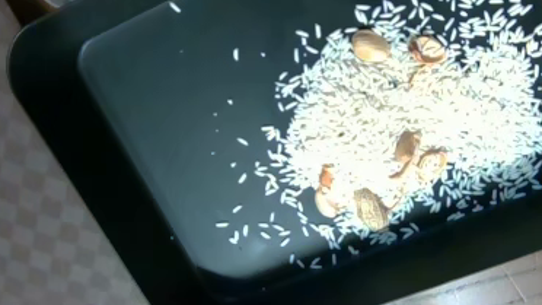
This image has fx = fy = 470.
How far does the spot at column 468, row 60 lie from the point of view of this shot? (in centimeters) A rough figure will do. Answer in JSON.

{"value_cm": 23}

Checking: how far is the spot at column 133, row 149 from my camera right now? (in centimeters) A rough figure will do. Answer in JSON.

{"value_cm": 27}

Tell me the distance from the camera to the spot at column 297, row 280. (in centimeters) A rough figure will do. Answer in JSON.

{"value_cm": 28}

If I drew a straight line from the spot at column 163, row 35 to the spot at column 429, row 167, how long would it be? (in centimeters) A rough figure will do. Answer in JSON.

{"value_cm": 15}

